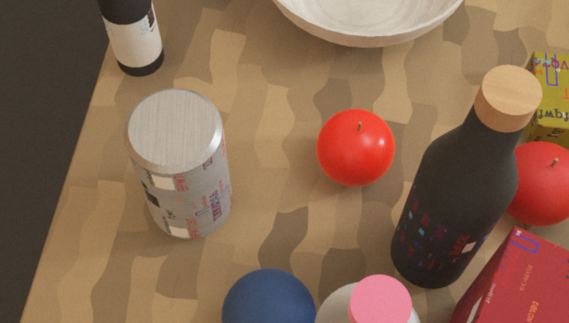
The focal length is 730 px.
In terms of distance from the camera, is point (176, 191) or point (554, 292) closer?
point (554, 292)

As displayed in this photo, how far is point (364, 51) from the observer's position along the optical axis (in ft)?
2.164

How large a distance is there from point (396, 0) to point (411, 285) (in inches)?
10.82

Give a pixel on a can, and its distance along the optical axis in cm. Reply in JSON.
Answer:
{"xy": [180, 161], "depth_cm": 46.9}

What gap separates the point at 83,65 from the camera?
4.684ft

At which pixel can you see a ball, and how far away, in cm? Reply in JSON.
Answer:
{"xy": [268, 308], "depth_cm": 48.2}

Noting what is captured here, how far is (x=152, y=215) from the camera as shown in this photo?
0.568 m

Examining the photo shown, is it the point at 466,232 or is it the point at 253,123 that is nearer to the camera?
the point at 466,232

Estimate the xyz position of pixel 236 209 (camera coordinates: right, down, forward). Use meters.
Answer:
(-0.039, 0.039, 0.587)

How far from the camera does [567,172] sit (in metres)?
0.538

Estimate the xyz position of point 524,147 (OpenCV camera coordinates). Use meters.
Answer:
(0.183, -0.011, 0.556)

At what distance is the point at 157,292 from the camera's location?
0.555 metres

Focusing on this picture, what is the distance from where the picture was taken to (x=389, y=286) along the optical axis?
35.9 centimetres

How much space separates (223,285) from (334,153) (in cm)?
13.2

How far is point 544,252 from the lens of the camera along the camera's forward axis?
0.408m

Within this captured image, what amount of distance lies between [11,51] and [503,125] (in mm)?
1272

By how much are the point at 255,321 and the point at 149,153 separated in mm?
130

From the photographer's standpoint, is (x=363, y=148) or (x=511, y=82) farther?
(x=363, y=148)

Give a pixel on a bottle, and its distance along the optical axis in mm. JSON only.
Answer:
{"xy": [465, 182], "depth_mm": 419}

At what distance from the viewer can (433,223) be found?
0.461 m
